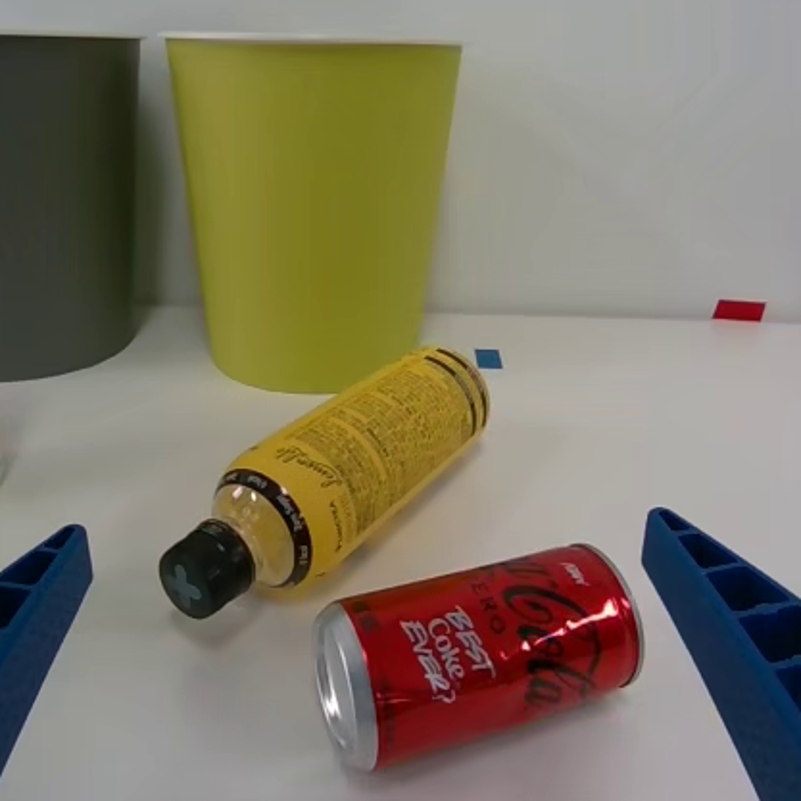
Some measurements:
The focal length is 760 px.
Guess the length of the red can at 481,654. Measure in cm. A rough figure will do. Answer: 12cm or so.
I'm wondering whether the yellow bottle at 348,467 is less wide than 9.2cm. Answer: Yes.
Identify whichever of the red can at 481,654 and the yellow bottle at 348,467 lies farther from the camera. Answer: Looks like the yellow bottle.
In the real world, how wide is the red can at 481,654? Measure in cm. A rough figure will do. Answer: About 5cm.
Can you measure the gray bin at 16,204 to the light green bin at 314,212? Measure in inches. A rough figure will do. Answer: approx 8in
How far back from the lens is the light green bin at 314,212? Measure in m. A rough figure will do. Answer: Close to 0.46m.
